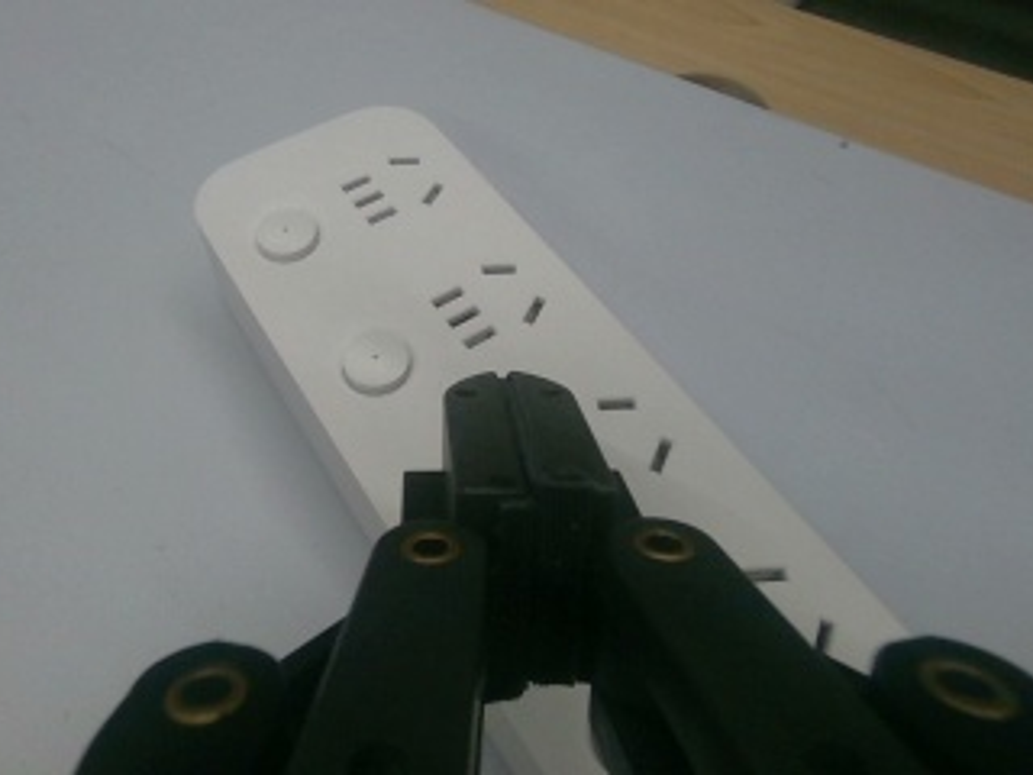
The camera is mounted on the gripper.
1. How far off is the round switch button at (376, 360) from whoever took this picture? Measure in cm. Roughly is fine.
The camera is 15 centimetres from the round switch button at (376, 360).
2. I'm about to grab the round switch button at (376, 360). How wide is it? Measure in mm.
Just about 14 millimetres.
